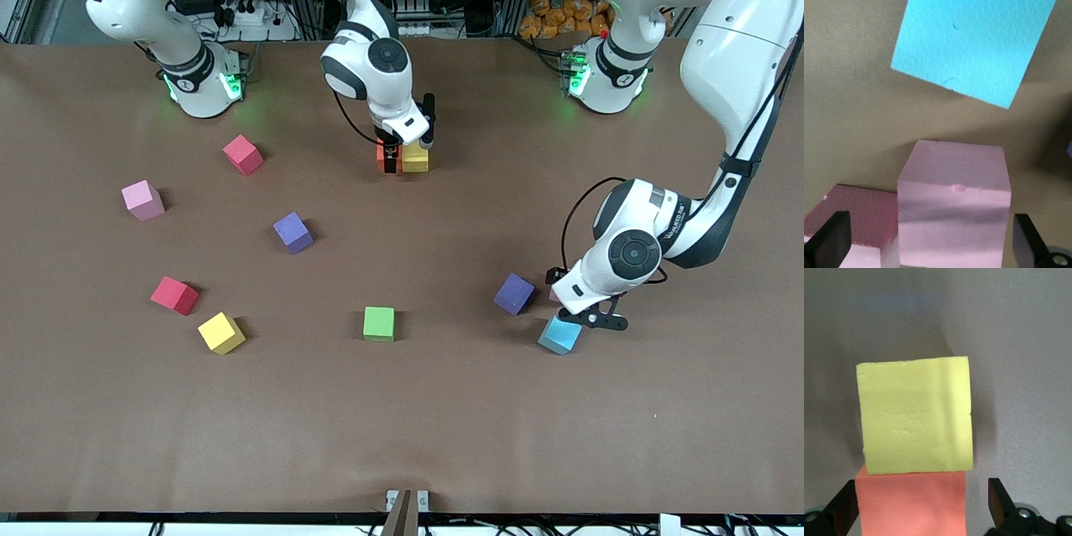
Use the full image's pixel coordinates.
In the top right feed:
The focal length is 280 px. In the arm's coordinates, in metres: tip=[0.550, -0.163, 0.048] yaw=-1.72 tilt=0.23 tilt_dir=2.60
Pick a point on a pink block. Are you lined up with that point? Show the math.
Pink block: pixel (955, 209)
Where the gripper would land: (932, 227)
Offset right in the picture ≈ 0.014 m
Offset up in the picture ≈ 0.017 m
Picture right, in the arm's axes = (cos(yaw), sin(yaw)) = (cos(-1.72), sin(-1.72)) = (-0.149, -0.989)
Picture up, in the arm's axes = (-sin(yaw), cos(yaw)) = (0.989, -0.149)
Move = offset right · picture right + offset up · picture up = 0.014 · (-0.149, -0.989) + 0.017 · (0.989, -0.149) = (0.015, -0.016) m
Goal = tip + move = (0.550, -0.163) + (0.015, -0.016) = (0.565, -0.179) m
Distance to move = √(0.015² + (-0.016)²) = 0.022 m
Lined up (within 0.02 m)? 0.022 ≥ 0.02, so no
